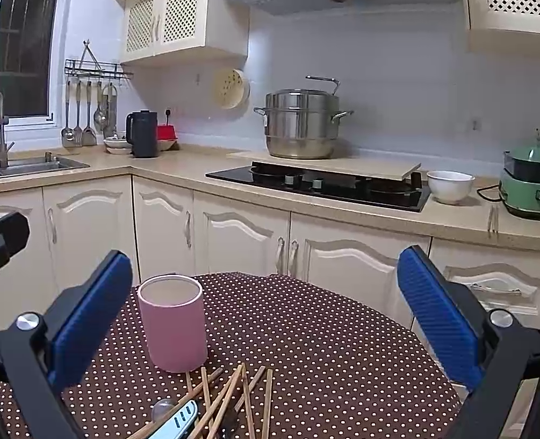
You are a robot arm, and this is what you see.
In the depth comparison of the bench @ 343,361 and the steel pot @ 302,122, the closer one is the bench.
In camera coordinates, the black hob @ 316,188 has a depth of 101.6 cm.
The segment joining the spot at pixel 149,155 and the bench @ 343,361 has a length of 145.2 cm.
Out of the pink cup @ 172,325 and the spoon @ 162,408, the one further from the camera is the pink cup.
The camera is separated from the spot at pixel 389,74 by 121.3 cm.
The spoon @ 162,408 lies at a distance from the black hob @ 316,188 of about 81.4 cm.
